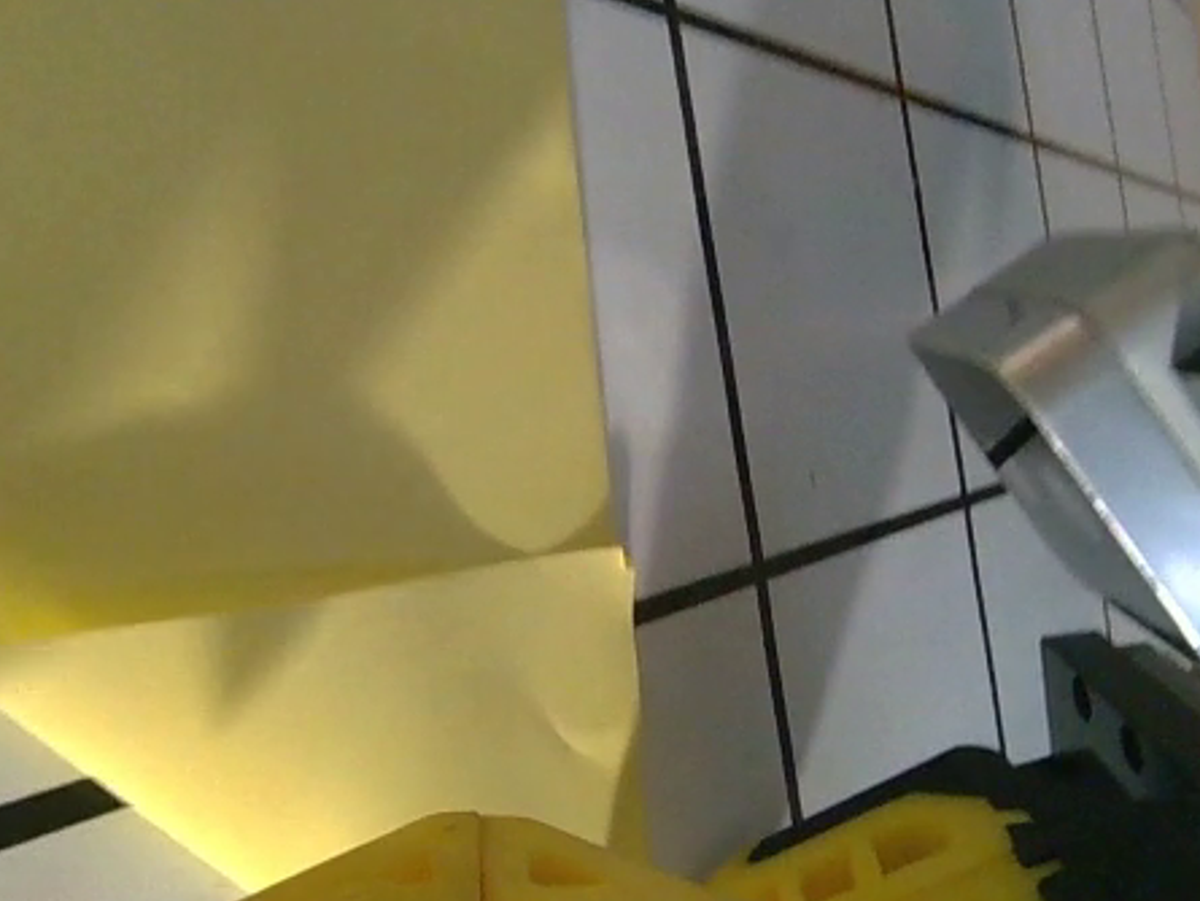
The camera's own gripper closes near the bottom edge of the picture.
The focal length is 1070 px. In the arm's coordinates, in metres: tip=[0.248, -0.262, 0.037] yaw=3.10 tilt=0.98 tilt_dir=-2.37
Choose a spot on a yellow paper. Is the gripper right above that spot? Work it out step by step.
Yellow paper: at (217, 187)
Going straight down, the gripper lands at: (274, 839)
Error right in the image ≈ -0.012 m
Error up in the image ≈ 0.070 m
Image right, in the arm's axes = (cos(yaw), sin(yaw)) = (cos(3.10), sin(3.10)) = (-0.999, 0.042)
Image up, in the arm's axes = (-sin(yaw), cos(yaw)) = (-0.042, -0.999)
Move = error right * image right + error up * image up = -0.012 * (-0.999, 0.042) + 0.070 * (-0.042, -0.999) = (0.009, -0.070) m
Target = tip + move = (0.248, -0.262) + (0.009, -0.070) = (0.257, -0.332) m
Length of the move = sqrt(0.009^2 + (-0.070)^2) = 0.071 m
Lined up (within 0.02 m)? 0.071 >= 0.02, so no
